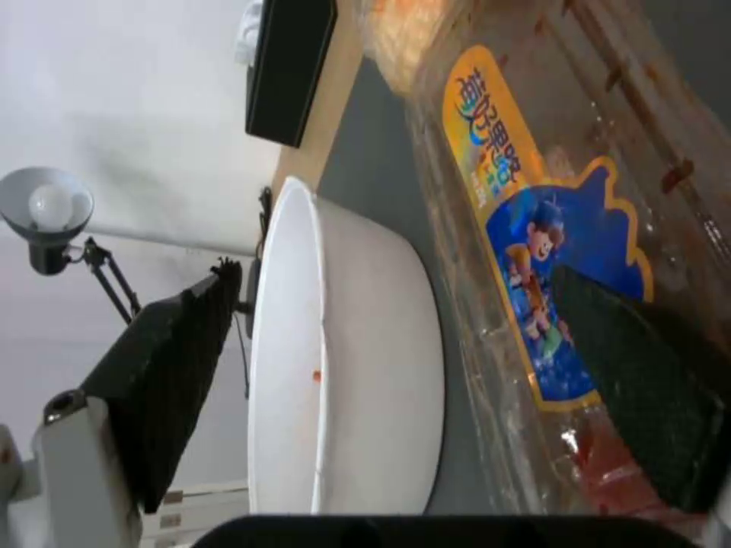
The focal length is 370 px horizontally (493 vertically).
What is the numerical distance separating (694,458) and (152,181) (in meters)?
0.91

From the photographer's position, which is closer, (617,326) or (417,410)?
(617,326)

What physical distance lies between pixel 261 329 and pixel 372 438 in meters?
0.21

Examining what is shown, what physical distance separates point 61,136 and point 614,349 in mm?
892

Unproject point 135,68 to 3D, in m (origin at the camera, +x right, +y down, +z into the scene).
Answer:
(-0.396, -0.262, 0.627)

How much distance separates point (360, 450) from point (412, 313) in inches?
2.90

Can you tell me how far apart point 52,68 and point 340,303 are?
2.272 ft

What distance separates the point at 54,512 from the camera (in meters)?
0.06

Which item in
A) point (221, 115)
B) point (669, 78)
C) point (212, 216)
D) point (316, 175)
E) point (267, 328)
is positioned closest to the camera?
point (669, 78)

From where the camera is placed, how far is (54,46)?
583 millimetres

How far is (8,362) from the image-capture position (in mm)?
796

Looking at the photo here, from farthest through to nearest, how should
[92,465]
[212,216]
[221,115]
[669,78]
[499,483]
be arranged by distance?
[212,216] → [221,115] → [499,483] → [669,78] → [92,465]

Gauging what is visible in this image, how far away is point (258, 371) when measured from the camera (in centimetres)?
36.8

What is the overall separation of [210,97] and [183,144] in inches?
4.38

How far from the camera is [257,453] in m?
0.35

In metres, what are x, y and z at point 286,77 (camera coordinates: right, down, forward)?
(-0.119, -0.216, 0.546)

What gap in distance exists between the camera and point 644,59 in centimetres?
14.3

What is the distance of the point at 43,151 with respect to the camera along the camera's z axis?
69.9cm

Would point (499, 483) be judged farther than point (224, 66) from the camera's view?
No

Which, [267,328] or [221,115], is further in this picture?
[221,115]

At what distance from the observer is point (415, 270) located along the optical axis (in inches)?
10.21

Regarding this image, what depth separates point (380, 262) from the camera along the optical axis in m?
0.24

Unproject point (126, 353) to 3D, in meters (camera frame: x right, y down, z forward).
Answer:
(-0.054, 0.014, 0.082)
